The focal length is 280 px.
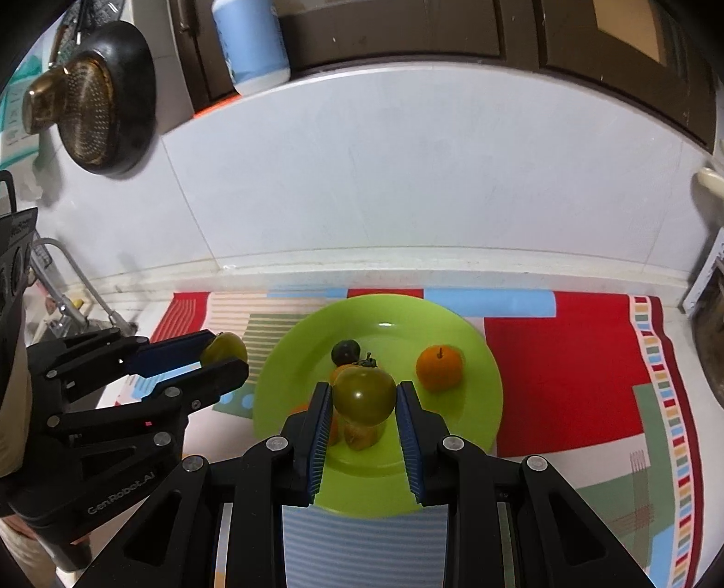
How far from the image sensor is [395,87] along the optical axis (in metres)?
0.18

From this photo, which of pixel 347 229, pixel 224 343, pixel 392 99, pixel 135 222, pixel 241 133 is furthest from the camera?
pixel 135 222

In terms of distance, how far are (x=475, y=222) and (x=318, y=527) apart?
304 mm

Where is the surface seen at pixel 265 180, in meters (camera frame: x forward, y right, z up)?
(0.261, -0.097, 0.116)

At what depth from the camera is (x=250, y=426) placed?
231mm

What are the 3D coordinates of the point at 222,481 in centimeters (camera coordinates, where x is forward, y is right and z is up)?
(5.7, -3.8, -4.9)

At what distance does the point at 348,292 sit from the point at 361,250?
5.0 cm

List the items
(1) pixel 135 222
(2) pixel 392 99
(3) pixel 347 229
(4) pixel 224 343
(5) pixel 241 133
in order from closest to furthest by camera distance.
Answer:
(4) pixel 224 343, (2) pixel 392 99, (5) pixel 241 133, (3) pixel 347 229, (1) pixel 135 222

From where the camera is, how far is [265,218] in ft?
0.97

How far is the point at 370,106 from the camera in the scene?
200mm

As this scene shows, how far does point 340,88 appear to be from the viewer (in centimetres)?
19.0

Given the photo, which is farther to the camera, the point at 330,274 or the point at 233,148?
the point at 330,274

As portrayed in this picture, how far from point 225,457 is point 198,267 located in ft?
0.86

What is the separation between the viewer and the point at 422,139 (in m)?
0.21

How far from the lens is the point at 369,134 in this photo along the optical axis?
218 millimetres

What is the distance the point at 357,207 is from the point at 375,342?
135 mm

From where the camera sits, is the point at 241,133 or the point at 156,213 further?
the point at 156,213

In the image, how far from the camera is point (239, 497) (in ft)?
0.16

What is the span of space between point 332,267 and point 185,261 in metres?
0.23

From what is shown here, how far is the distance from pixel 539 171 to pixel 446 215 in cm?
10.5

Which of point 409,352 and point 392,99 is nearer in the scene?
point 392,99

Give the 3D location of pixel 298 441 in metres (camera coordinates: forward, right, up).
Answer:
(0.074, -0.019, -0.043)

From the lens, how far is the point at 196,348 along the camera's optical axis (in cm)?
14.3
